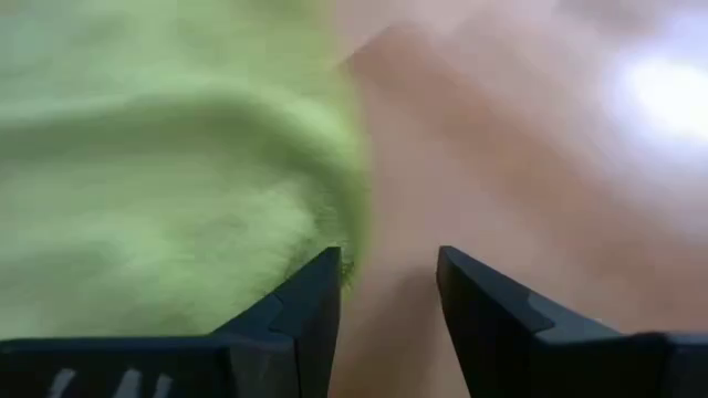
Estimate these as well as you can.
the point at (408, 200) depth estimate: 0.123 metres
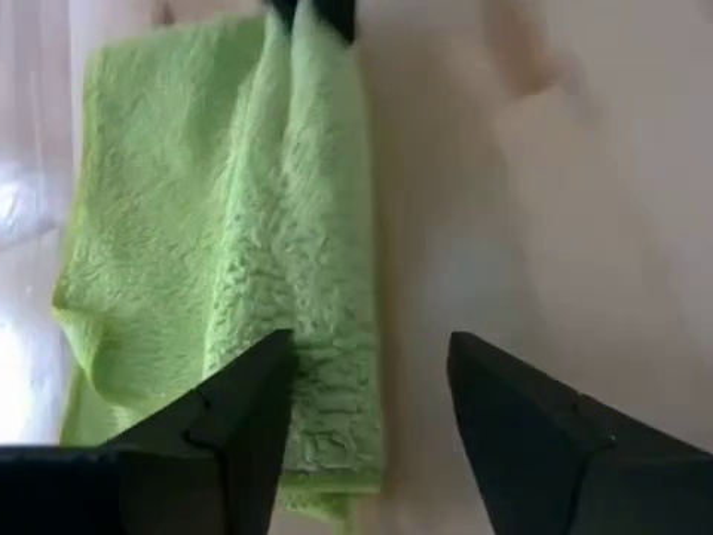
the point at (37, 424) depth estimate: 0.157 metres
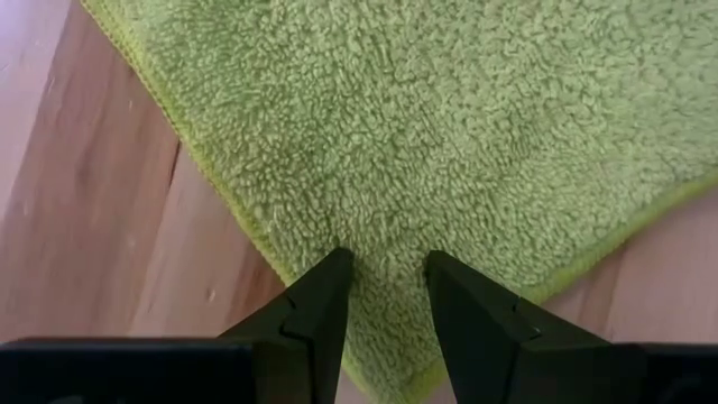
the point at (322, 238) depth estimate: 0.104 metres
